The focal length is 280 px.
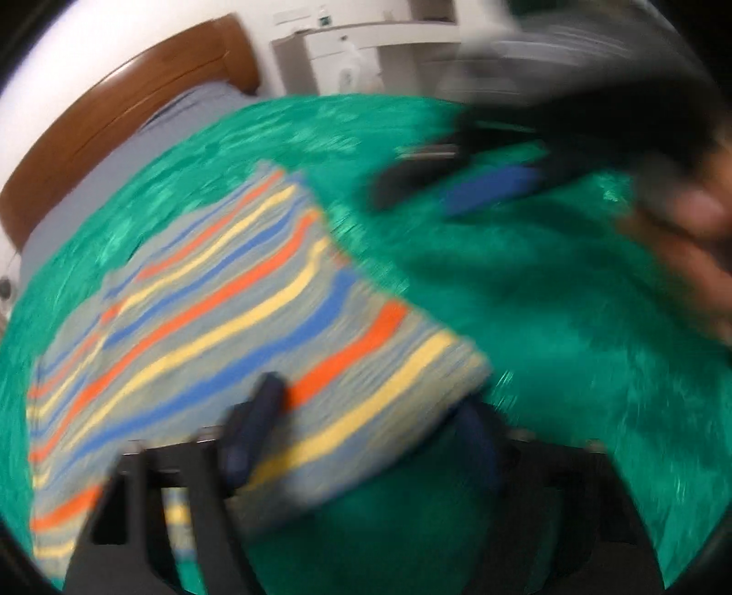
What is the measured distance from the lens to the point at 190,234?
208 mm

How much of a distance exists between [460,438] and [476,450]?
0.015m

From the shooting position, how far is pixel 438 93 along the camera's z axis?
1.753 m

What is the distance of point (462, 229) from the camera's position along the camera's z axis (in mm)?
156

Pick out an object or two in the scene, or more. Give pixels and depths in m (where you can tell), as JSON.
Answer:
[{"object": "brown wooden headboard", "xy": [114, 114]}, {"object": "green blanket", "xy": [549, 320], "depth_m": 0.113}, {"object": "small striped garment", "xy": [219, 311], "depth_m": 0.149}]

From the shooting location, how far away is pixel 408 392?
0.328ft

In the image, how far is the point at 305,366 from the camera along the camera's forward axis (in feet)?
0.383

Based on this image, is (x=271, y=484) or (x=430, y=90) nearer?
(x=271, y=484)

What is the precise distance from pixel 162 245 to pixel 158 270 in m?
0.040

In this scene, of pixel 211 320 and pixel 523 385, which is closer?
pixel 523 385

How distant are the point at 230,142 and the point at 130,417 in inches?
17.46

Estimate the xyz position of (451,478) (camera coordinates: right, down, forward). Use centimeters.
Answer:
(3.1, 6.0, 8.2)

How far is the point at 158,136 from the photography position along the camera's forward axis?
2.610 feet

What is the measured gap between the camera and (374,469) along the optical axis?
0.088m

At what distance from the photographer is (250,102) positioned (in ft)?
2.703

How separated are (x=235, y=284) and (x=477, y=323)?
0.443 feet

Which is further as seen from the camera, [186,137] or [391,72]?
[391,72]

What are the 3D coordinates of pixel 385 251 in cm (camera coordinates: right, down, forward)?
(1.3, -3.0, 15.6)
